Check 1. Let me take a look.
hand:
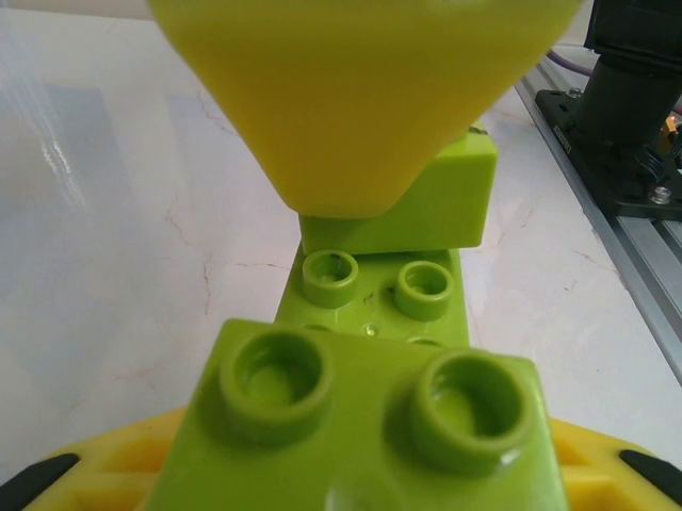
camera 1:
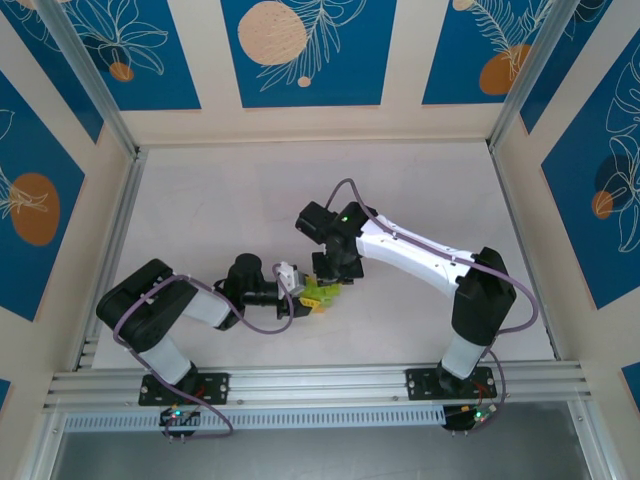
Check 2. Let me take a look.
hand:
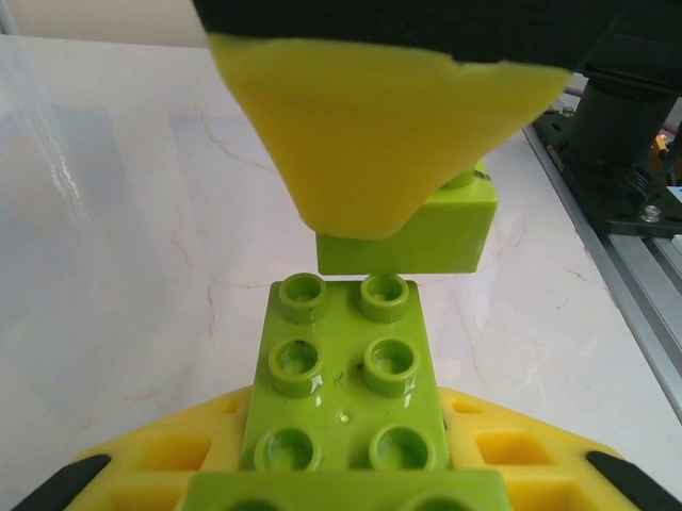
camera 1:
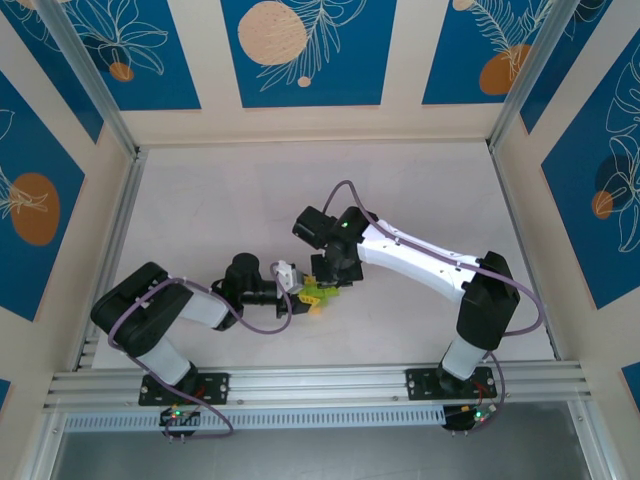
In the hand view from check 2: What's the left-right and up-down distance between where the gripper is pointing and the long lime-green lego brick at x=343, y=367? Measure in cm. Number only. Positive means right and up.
(-0.1, 2.3)

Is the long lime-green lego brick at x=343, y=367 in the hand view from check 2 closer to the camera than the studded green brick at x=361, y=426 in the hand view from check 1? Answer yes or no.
No

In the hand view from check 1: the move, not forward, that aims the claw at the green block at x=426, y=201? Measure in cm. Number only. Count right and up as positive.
(1.2, 5.1)

